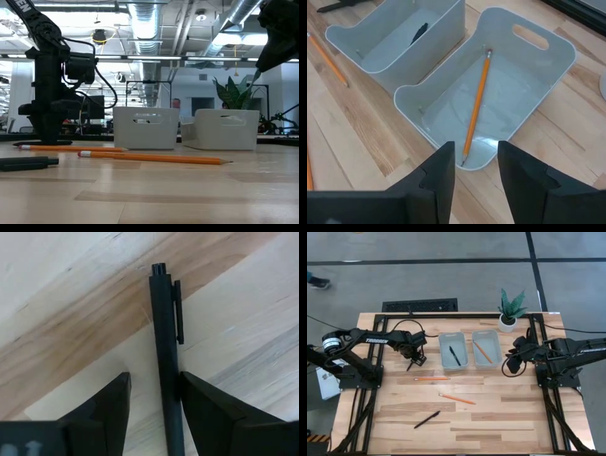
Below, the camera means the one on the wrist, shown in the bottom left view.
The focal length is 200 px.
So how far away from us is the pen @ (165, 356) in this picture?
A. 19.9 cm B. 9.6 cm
B
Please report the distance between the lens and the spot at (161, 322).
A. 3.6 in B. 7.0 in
A
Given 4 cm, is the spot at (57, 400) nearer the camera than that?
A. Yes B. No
B
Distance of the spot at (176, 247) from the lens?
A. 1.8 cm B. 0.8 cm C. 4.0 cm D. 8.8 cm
D
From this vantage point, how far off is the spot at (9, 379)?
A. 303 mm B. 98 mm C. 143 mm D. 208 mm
B
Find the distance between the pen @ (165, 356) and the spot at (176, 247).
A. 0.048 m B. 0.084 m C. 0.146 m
A
